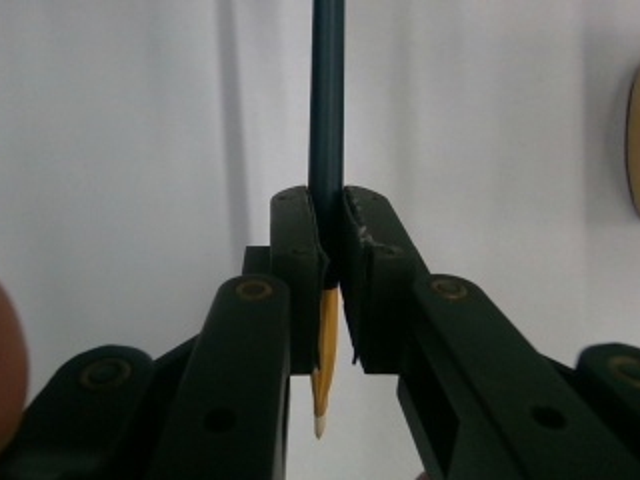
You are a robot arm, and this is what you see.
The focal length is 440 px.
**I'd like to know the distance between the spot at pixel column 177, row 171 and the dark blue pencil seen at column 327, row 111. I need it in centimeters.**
9.0

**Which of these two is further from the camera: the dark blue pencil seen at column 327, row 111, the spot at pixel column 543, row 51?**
spot at pixel column 543, row 51

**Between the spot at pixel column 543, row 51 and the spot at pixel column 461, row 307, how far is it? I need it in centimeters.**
15.9

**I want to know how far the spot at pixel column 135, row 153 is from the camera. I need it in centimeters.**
15.9

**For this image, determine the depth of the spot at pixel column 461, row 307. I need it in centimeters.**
6.9

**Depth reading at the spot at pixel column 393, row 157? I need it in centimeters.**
17.5

